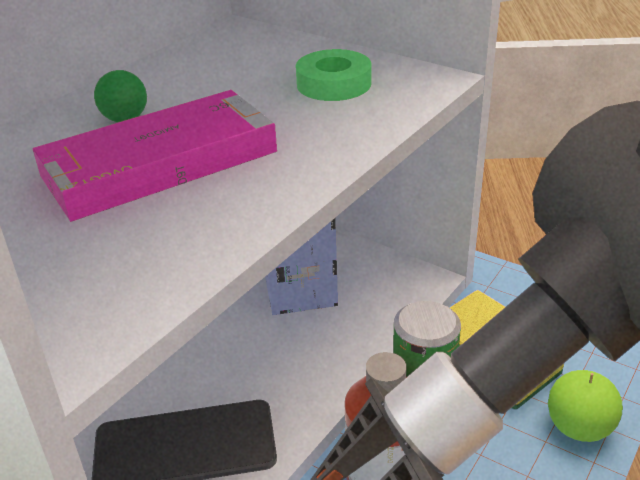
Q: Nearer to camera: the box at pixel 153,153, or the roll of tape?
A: box
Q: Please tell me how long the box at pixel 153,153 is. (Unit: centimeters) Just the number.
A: 16.7
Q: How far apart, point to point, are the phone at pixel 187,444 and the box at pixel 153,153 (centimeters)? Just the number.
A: 25.7
